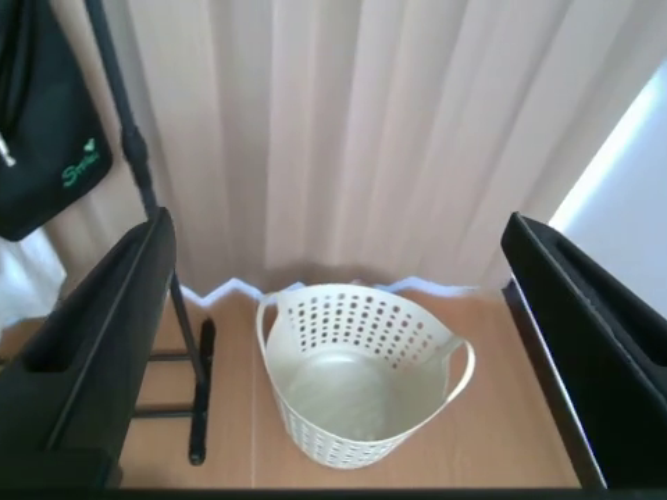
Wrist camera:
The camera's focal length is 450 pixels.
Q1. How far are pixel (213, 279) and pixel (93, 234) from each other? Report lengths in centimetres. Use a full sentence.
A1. As the crow flies, pixel (213, 279) to pixel (93, 234) is 36.6 cm.

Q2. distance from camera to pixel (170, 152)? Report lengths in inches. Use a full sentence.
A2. From where the picture was taken, pixel (170, 152) is about 38.5 in away.

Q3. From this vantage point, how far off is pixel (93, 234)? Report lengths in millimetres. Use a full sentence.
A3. The camera sees pixel (93, 234) at a depth of 1147 mm.

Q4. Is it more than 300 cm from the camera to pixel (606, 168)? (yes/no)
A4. No

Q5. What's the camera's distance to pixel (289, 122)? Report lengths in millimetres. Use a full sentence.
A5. The range from the camera to pixel (289, 122) is 958 mm.

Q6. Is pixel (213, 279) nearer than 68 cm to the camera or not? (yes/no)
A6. No

